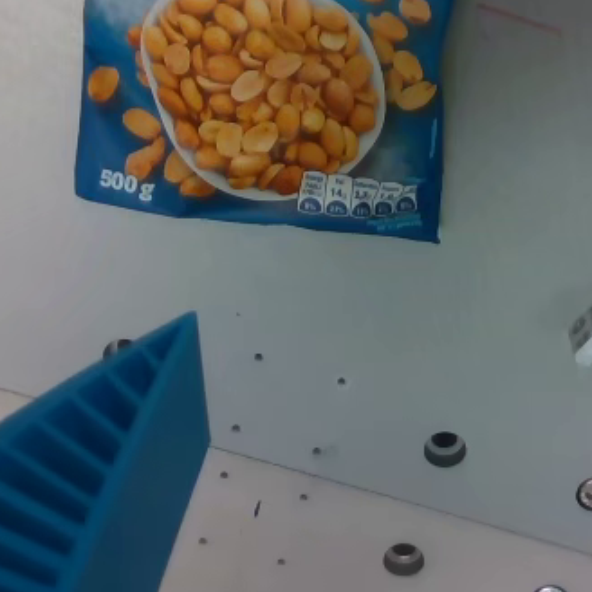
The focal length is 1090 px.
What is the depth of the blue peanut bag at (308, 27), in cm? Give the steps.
Physical size ~ 11.4 cm
Endpoints: (85, 27), (446, 27)
Size in the image = 446 - 85 = 361 px
Distance = focal length * physical size / size in the image = 1090 * 11.4 / 361 = 34.4 cm
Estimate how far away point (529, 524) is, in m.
0.435
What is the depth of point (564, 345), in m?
0.402
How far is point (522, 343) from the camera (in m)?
0.402
